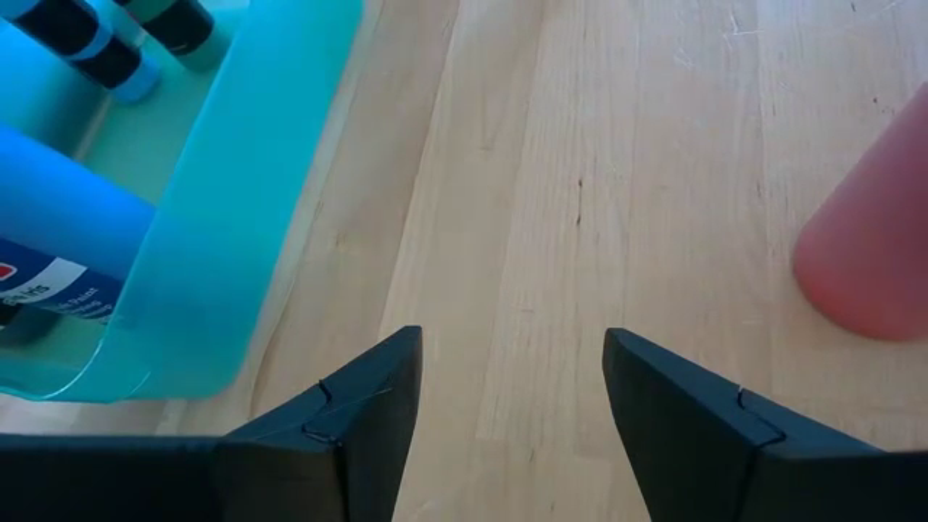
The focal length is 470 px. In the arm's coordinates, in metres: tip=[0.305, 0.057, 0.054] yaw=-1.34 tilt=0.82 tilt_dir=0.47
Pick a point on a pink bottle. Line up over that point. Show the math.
Pink bottle: at (862, 247)
Where the gripper would land: (542, 395)
Gap right in the image ~ 0.091 m
Gap up in the image ~ 0.028 m
Image right, in the arm's axes = (cos(yaw), sin(yaw)) = (cos(-1.34), sin(-1.34)) = (0.229, -0.973)
Image up, in the arm's axes = (-sin(yaw), cos(yaw)) = (0.973, 0.229)
Move = gap right * image right + gap up * image up = 0.091 * (0.229, -0.973) + 0.028 * (0.973, 0.229) = (0.048, -0.082) m
Goal = tip + move = (0.305, 0.057) + (0.048, -0.082) = (0.353, -0.025) m
Distance to move = sqrt(0.048**2 + (-0.082)**2) = 0.095 m
Lined up to begin with (within 0.02 m)? 0.095 >= 0.02, so no
